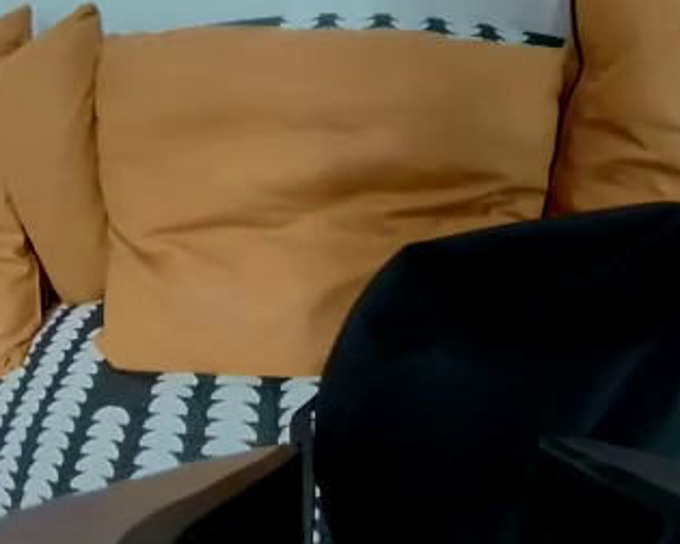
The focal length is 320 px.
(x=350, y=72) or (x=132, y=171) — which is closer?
(x=350, y=72)

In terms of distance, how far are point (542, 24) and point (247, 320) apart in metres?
0.51

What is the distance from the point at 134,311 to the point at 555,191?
449 millimetres

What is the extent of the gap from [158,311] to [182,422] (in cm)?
10.0

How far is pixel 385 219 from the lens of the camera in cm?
27.9

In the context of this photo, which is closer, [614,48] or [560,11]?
[614,48]

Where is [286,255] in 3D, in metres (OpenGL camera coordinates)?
(-0.046, 0.014, -0.281)

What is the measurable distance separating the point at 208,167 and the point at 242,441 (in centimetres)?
23.2

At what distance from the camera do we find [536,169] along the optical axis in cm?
28.2

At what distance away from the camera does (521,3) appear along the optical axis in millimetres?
314

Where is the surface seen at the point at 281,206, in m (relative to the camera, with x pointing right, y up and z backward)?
(-0.050, 0.055, -0.278)

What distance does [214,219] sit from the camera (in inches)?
11.14

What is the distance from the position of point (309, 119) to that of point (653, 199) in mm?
346

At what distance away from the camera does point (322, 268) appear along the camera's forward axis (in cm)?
27.8

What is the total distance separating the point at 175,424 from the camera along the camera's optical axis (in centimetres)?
27.3

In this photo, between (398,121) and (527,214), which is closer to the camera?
(398,121)

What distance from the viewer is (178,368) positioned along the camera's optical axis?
0.30 metres

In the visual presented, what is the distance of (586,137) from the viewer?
0.27 metres

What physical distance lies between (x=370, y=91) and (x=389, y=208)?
0.328 ft

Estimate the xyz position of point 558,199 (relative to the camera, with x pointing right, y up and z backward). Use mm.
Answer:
(234, 84, -300)

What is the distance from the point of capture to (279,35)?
0.892 ft
